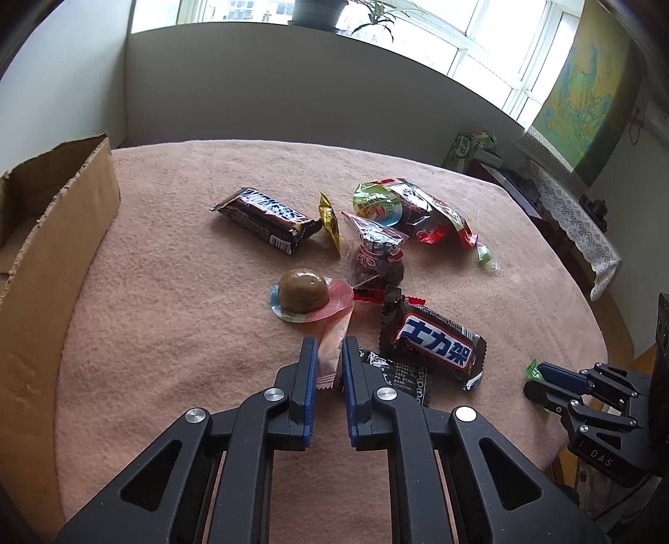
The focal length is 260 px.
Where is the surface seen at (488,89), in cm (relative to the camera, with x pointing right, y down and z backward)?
(117.6, -139.5, -124.1)

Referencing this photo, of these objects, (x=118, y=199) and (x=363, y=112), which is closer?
(x=118, y=199)

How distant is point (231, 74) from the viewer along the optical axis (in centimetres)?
46.1

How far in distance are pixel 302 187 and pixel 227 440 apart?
0.692ft

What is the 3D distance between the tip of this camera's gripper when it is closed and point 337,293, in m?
0.029

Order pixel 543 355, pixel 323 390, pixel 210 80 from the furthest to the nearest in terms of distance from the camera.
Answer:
pixel 210 80, pixel 543 355, pixel 323 390

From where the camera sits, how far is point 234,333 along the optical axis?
0.124m

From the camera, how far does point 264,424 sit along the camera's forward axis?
64 millimetres

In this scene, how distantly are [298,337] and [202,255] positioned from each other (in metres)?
0.081

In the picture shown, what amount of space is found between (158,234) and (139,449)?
5.44 inches

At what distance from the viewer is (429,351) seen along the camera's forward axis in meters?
0.125

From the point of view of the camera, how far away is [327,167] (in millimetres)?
261

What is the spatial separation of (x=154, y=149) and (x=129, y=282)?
0.635 feet

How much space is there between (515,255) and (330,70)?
2.060 feet

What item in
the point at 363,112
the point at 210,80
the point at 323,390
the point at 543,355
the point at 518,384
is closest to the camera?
the point at 323,390

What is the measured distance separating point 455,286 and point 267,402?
17.6cm

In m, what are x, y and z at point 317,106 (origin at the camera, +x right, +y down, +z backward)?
(-0.034, -0.479, -0.603)

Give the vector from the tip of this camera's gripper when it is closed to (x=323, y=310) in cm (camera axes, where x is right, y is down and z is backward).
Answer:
(-0.3, -1.8, -0.7)

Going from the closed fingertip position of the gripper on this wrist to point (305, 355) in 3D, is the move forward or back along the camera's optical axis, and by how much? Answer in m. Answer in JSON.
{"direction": "back", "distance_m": 0.028}

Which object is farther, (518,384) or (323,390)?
(518,384)

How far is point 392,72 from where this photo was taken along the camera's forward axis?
1.810 ft

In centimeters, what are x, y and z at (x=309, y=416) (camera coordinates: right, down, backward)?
(-0.6, 4.3, -7.2)

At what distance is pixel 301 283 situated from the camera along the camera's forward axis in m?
0.135

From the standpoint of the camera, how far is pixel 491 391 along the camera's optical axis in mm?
136

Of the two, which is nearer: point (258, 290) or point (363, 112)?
point (258, 290)

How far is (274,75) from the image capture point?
498 millimetres

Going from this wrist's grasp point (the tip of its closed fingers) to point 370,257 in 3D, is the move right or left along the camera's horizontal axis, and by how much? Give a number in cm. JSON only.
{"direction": "right", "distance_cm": 2.4}
